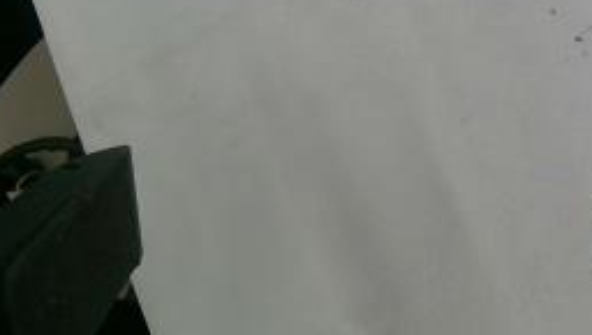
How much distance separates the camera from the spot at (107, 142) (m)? Around 0.201 m.
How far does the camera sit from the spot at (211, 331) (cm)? Around 19.4 cm.
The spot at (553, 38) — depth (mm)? Around 174 mm.
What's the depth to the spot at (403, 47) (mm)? Around 183 mm.
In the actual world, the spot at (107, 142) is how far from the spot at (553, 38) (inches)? Around 6.8 in.
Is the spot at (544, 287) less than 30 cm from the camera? Yes.
